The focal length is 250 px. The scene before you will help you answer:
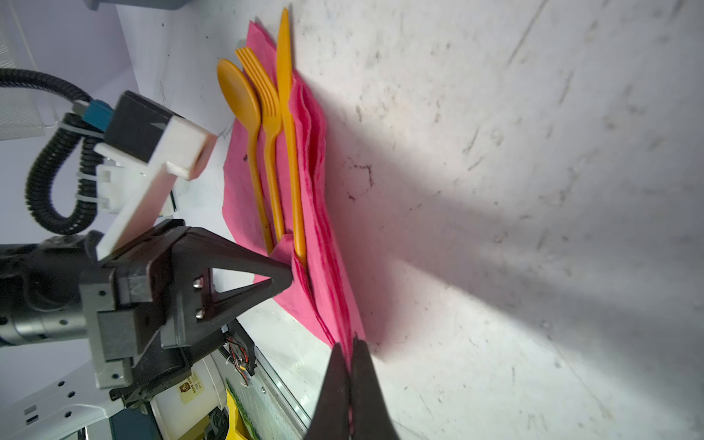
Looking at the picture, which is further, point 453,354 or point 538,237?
point 453,354

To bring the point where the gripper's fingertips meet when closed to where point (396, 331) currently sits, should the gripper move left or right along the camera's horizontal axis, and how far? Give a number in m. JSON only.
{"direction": "right", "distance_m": 0.029}

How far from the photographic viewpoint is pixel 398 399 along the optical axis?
0.502ft

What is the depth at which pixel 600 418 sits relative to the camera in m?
0.081

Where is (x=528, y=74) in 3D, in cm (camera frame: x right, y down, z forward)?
(5.2, -3.7, 7.1)

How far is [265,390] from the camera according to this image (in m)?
0.365

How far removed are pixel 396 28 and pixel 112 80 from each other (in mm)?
614

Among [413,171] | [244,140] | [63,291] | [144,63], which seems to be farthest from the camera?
[144,63]

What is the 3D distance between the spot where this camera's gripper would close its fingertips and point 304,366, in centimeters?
18.0

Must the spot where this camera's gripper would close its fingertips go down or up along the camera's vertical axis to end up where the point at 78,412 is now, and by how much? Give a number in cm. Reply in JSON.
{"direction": "down", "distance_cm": 16.1}

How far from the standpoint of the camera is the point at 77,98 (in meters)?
0.150

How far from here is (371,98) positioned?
0.357 feet

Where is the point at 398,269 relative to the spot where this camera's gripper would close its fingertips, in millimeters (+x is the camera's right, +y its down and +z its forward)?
(27, -24, 31)

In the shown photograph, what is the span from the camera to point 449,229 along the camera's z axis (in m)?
0.100

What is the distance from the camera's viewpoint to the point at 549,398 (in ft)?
0.297

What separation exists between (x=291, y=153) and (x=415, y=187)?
0.280ft

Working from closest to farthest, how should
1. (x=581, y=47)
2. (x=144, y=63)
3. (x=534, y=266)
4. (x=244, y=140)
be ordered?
1. (x=581, y=47)
2. (x=534, y=266)
3. (x=244, y=140)
4. (x=144, y=63)

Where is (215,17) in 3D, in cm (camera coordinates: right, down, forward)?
(-10.0, -13.8, 18.6)

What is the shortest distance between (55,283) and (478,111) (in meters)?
0.227

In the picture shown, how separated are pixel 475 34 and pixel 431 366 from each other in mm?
135

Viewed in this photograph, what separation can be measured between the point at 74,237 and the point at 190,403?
0.665m

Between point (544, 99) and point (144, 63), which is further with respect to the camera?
point (144, 63)

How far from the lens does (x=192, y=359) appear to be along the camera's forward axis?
37.4 cm

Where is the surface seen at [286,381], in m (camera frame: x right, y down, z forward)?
(-0.072, 0.189, 0.295)

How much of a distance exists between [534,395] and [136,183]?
0.220m

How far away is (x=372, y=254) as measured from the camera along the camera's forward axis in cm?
13.5

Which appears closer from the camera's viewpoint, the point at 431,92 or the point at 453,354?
the point at 431,92
